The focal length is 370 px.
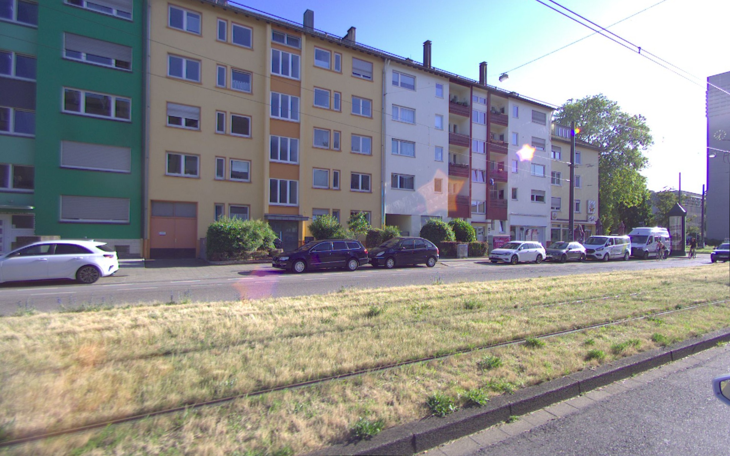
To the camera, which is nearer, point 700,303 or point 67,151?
point 700,303

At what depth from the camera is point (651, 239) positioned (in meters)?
34.4

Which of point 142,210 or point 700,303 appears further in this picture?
point 142,210

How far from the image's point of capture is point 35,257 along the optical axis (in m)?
12.3

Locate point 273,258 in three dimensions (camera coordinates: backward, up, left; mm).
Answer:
(-17116, -1217, 4324)

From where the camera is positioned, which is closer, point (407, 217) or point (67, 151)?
point (67, 151)

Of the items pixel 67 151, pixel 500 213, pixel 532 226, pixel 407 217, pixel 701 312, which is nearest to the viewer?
pixel 701 312

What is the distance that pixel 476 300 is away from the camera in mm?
7049

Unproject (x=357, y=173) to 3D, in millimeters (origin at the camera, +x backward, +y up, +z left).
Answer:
(-29448, 4308, 766)

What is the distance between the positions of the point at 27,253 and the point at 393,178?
78.1ft

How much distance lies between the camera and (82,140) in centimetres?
2041

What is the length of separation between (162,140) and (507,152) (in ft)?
102

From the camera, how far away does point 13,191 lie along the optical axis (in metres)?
19.3

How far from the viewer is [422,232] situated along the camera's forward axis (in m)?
29.9

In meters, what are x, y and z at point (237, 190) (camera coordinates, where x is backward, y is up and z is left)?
(-24.54, 2.50, 8.57)

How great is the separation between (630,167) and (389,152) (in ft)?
124

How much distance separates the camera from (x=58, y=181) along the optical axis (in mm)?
19813

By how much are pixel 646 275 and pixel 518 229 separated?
2844 cm

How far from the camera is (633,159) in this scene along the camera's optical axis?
5029cm

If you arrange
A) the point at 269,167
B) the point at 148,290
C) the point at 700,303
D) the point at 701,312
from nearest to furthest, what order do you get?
the point at 701,312 → the point at 700,303 → the point at 148,290 → the point at 269,167

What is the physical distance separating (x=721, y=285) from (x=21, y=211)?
29.0 meters

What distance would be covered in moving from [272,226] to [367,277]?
45.2ft

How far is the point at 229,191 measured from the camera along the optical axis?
24278mm
